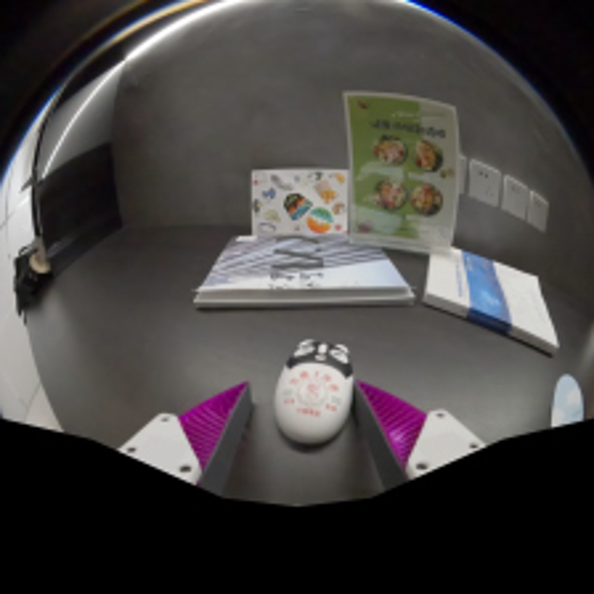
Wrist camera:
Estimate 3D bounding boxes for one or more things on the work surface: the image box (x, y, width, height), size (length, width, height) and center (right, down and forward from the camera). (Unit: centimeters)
white panda computer mouse: [273, 339, 80, 107], [7.6, 5.2, 5.5], [1.4, 7.8, 16.5] cm

